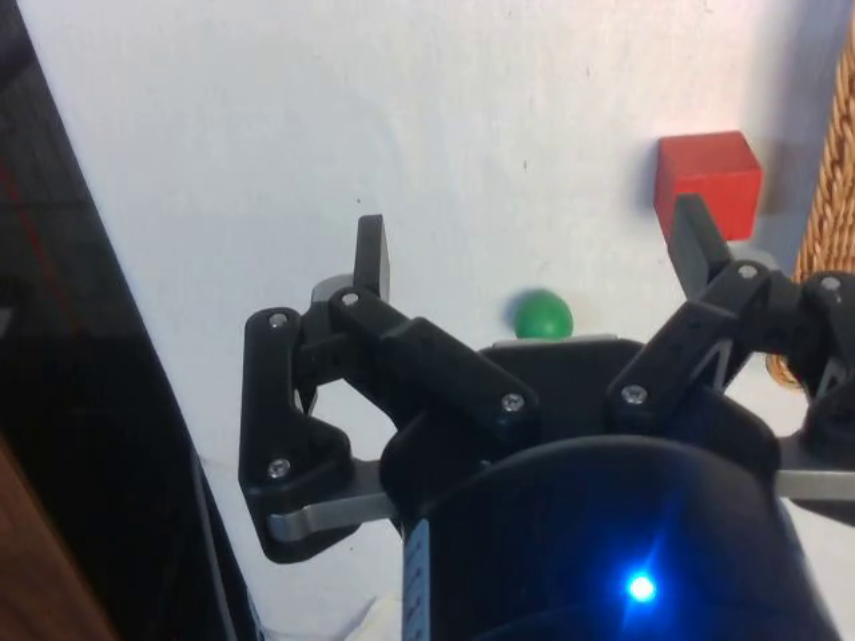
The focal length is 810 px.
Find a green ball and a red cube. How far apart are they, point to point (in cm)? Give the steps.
Green ball: at (543, 315), depth ~ 56.7 cm
Red cube: at (706, 176), depth ~ 47.1 cm
Offset across the image ~ 11.1 cm
Depth offset = 56.7 - 47.1 = 9.6 cm
Distance = sqrt(offset across the image**2 + depth offset**2) = sqrt(11.1**2 + 9.6**2) = 14.7 cm
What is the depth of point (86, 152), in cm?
53.2
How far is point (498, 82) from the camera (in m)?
0.489
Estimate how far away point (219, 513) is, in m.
0.823
